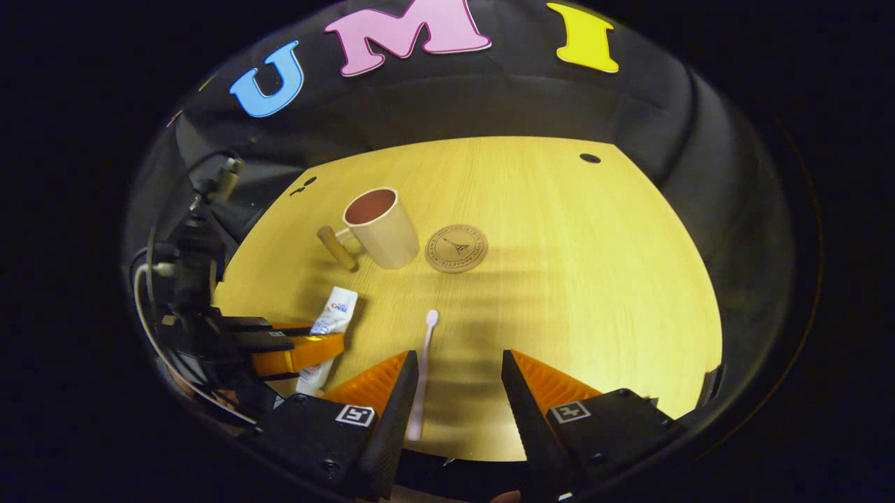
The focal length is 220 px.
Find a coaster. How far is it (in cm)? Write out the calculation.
Position in the image: (458, 243)
Edge pixels: (426, 248), (487, 248)
Size in pixels = 487 - 426 = 61 px
Physical size ~ 8.9 cm
Distance = focal length * physical size / size in pixels = 220 * 8.9 / 61 = 32.1 cm
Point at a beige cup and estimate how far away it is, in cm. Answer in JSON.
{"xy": [389, 246], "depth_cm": 28.3}
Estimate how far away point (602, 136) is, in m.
0.456
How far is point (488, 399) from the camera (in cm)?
18.3
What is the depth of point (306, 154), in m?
0.606
